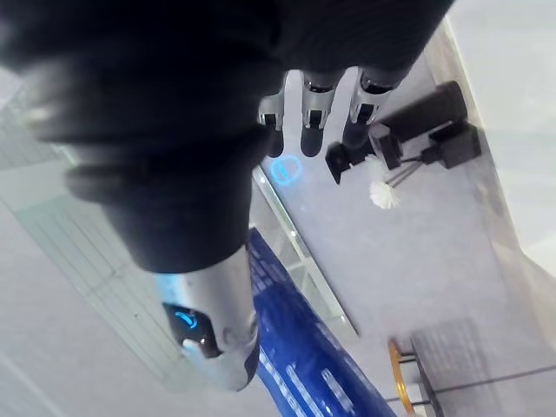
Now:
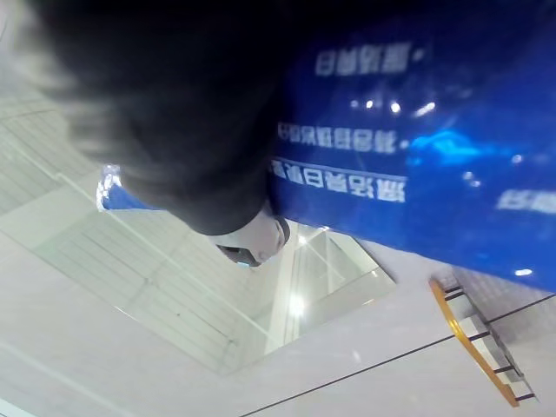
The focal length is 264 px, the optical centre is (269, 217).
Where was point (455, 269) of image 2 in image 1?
[414, 336]
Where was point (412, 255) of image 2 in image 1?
[378, 314]
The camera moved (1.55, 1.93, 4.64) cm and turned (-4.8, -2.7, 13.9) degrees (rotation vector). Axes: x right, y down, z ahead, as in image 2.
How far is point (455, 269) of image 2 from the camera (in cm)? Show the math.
Same point in image 1: (414, 336)
Lens distortion: small
Without the rotation = (414, 336) rotated by (4.8, 2.7, -13.9) degrees = (448, 274)
Parallax in x = 448 - 455 = -7 px, too small to triangulate
Estimated depth ~ 51.5 cm
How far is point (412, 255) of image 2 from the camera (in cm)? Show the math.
Same point in image 1: (378, 314)
Lens distortion: small
Without the rotation = (378, 314) rotated by (4.8, 2.7, -13.9) degrees = (408, 262)
Parallax in y = 262 - 255 = 7 px, too small to triangulate
Estimated depth ~ 51.6 cm
